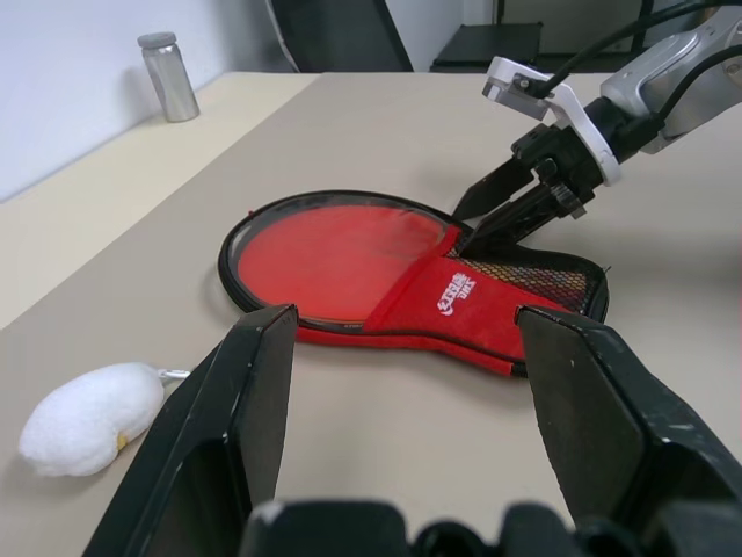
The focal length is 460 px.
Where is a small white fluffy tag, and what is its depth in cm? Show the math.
Location: (78, 428)
Opposite edges: (63, 385), (122, 447)
Apparent span = sqrt((122 - 63)^2 + (447 - 385)^2) = 86 px
Physical span: about 4.4 cm
Depth = focal length * physical span / apparent span = 460 * 4.4 / 86 = 23.5 cm
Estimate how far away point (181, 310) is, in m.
0.33
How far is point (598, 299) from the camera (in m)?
0.28
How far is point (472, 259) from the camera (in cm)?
32.5
